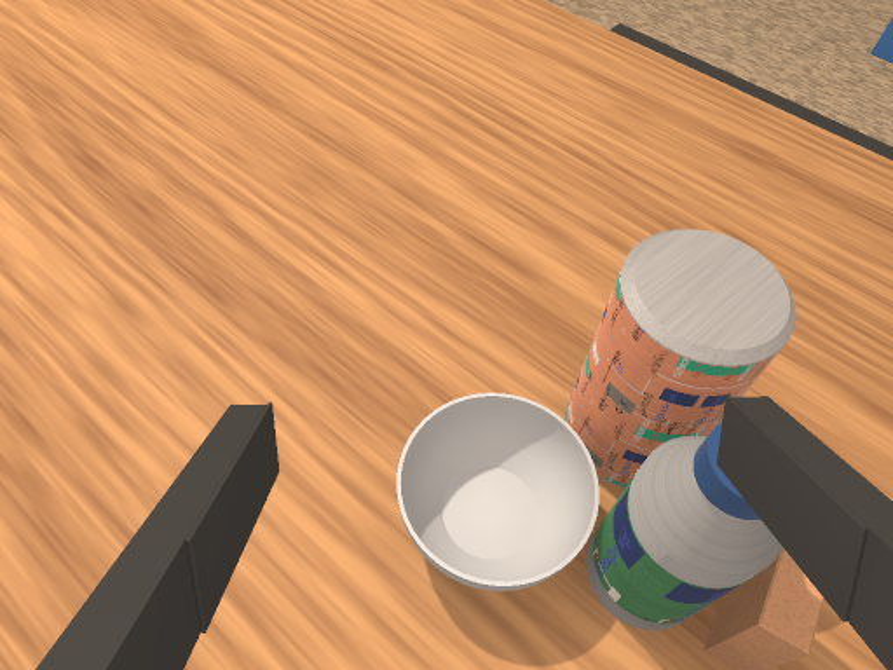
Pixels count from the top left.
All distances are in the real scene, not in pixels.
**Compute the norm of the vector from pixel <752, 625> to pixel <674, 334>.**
About 5 in

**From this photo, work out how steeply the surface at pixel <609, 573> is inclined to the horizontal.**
About 90 degrees

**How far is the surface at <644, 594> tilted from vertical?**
About 0 degrees

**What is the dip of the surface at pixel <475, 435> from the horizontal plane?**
About 54 degrees

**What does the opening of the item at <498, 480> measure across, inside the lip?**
About 3 in

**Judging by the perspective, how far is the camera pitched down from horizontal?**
About 55 degrees

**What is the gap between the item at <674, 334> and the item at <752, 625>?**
About 2 in

